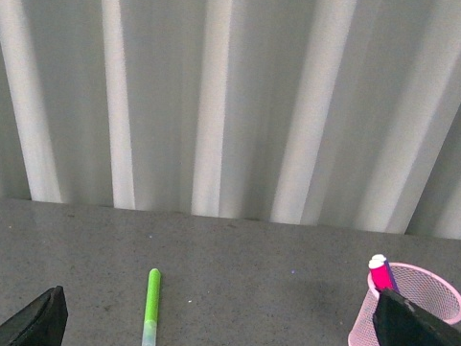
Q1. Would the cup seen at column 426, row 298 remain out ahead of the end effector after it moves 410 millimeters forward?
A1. no

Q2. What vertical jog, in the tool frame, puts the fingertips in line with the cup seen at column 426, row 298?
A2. down by 208 millimeters

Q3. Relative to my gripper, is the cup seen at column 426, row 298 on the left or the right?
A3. right

